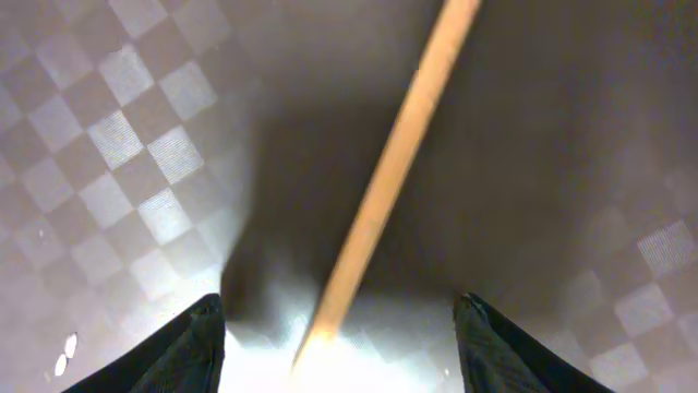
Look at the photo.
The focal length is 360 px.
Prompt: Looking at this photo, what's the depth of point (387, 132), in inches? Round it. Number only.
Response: 4

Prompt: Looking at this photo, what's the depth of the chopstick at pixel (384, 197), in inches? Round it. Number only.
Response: 4

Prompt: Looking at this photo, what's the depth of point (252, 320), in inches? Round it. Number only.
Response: 4

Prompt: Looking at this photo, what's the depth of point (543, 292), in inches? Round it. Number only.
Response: 4

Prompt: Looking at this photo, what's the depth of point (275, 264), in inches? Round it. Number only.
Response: 4

